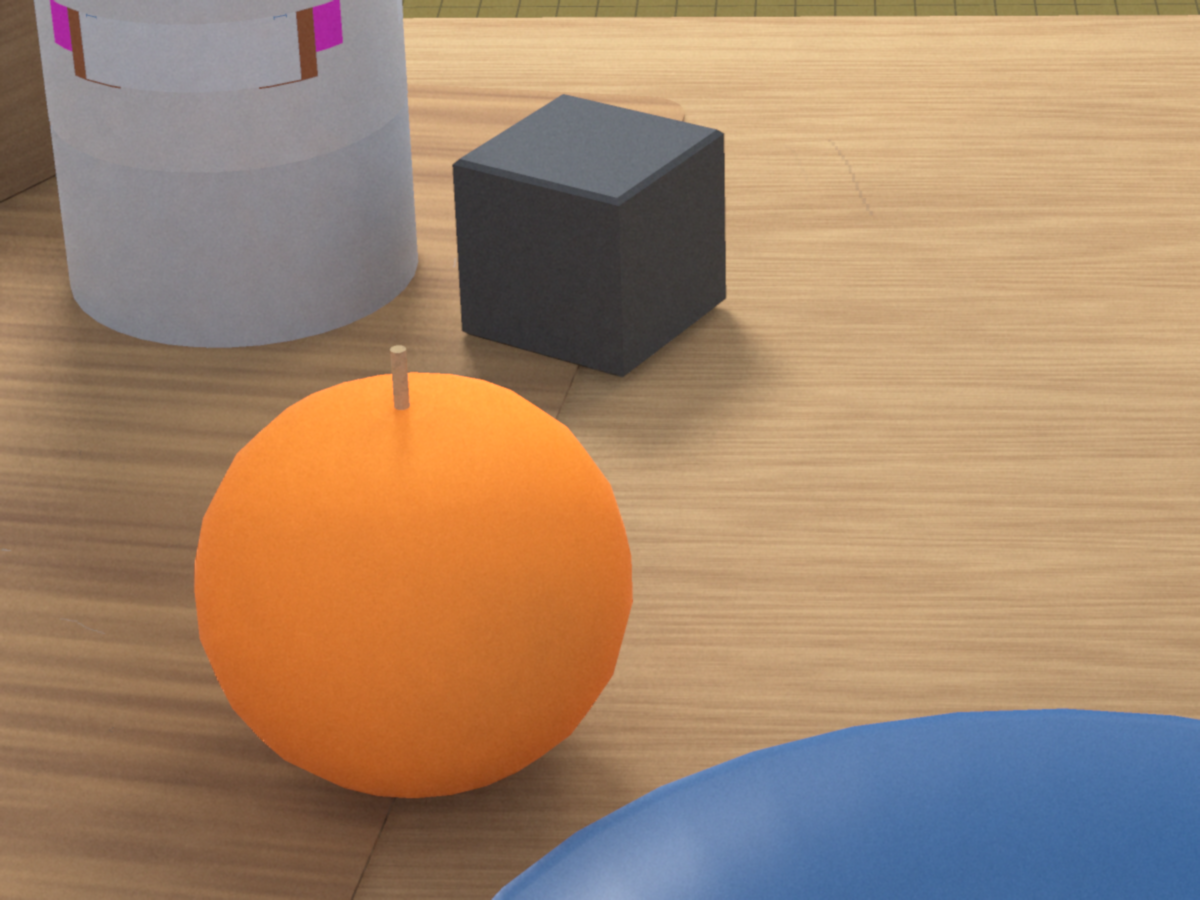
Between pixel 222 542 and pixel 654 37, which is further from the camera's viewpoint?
pixel 654 37

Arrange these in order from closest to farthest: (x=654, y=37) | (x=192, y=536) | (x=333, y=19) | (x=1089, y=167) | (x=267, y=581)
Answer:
(x=267, y=581), (x=192, y=536), (x=333, y=19), (x=1089, y=167), (x=654, y=37)

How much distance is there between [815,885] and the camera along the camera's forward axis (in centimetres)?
47.7

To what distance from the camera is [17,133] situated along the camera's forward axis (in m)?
0.721

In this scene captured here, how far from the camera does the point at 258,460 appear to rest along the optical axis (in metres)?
0.497

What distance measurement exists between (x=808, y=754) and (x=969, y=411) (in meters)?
0.152

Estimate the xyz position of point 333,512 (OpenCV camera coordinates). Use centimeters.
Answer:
(-4.1, 1.0, 48.3)

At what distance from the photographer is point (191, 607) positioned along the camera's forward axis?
0.571m

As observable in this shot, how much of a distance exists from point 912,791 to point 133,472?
7.61 inches

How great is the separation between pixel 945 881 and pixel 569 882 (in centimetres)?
5.9

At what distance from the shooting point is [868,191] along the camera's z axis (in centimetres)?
71.9

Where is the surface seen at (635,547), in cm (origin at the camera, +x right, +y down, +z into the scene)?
(0.7, 1.8, 58.6)

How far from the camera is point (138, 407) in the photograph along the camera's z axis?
2.091 ft

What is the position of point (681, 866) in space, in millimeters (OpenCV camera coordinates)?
(12, 63, 474)

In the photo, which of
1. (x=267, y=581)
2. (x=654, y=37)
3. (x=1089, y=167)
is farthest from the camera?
(x=654, y=37)

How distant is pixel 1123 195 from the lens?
2.339ft

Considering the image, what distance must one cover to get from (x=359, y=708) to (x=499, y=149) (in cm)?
19.0

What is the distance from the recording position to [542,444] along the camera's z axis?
49.8 cm

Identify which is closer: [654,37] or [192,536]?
[192,536]

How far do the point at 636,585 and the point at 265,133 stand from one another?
0.131 metres

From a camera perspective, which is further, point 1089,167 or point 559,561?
point 1089,167

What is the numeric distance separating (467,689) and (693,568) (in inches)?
4.09

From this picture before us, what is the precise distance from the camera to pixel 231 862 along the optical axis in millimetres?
504
